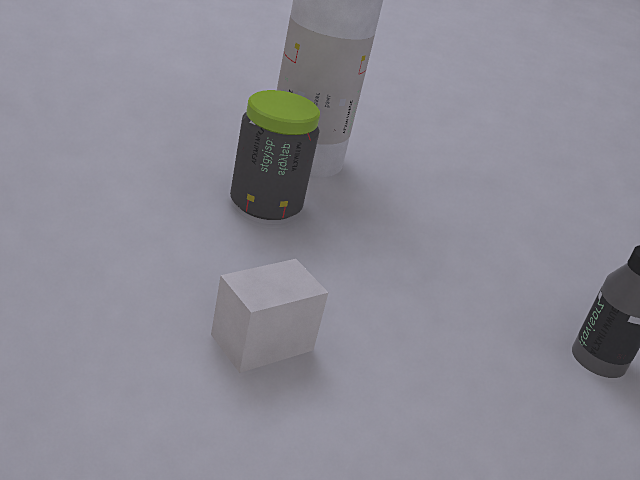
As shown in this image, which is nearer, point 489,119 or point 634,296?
point 634,296

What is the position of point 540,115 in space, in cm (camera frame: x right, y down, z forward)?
(32.6, -18.4, 112.4)

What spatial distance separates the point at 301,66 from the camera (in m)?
0.76

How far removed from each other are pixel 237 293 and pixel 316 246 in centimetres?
18.6

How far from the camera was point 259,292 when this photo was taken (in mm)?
538

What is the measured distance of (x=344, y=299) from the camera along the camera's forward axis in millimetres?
647

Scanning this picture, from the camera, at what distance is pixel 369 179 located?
33.13 inches

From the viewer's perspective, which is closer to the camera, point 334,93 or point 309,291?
point 309,291

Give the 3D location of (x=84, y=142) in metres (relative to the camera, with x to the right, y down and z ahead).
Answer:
(-0.242, -0.100, 0.782)

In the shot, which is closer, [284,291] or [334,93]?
[284,291]

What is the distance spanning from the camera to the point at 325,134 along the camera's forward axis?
0.79 m

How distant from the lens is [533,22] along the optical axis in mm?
1585

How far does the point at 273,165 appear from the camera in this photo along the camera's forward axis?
0.69 meters

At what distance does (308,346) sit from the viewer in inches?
22.75

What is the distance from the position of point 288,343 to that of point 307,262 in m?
0.13

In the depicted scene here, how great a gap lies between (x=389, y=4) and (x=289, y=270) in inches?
40.84

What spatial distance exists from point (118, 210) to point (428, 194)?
33.8 cm
